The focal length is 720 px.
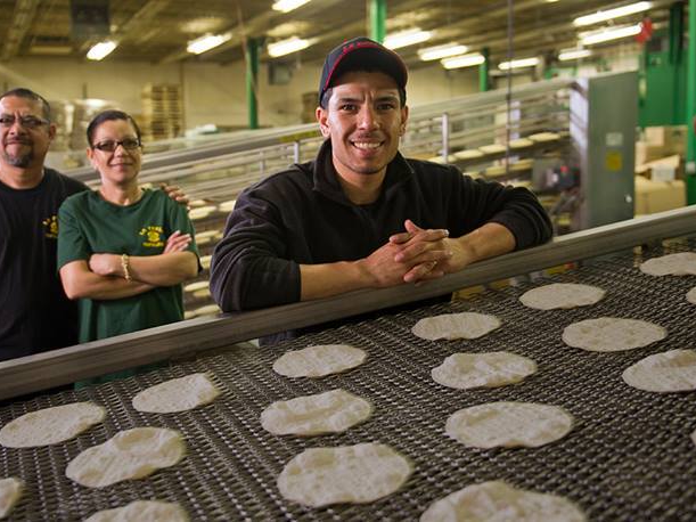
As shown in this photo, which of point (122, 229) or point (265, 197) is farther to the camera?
point (122, 229)

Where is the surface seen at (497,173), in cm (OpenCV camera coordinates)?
(113, -66, 550)

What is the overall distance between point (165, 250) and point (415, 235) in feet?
2.96

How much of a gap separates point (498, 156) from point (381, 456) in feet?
15.8

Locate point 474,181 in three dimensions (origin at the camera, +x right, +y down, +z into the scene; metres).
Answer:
(0.35, -0.22, 2.03)

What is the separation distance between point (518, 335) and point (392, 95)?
2.09 feet

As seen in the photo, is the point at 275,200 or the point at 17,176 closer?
the point at 275,200

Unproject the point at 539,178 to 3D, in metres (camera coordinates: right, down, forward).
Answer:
(1.34, -0.58, 5.14)

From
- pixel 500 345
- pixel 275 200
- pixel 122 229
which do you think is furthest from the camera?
pixel 122 229

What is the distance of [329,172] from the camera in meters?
1.73

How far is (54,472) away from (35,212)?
1.36 m

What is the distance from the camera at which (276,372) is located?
137 cm

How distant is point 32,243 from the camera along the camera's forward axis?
2.16 meters

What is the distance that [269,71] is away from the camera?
1591 centimetres

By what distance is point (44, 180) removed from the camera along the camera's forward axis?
2288mm

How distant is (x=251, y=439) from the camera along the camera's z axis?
109 cm

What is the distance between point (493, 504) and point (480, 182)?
1.29 meters

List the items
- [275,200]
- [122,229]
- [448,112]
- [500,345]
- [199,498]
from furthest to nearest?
[448,112], [122,229], [275,200], [500,345], [199,498]

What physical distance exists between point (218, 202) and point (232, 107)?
13136 millimetres

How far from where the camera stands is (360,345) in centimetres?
146

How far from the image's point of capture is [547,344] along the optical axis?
1.37m

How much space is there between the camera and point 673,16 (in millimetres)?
13459

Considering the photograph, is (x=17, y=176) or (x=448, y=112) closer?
(x=17, y=176)
